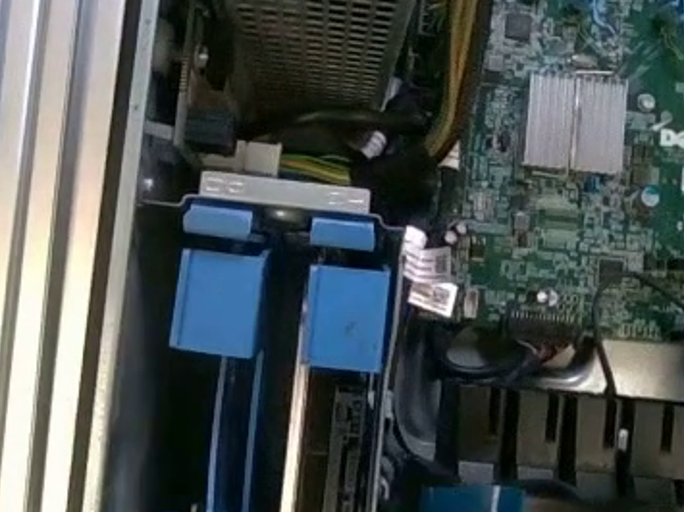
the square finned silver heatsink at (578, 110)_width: 4.3cm.
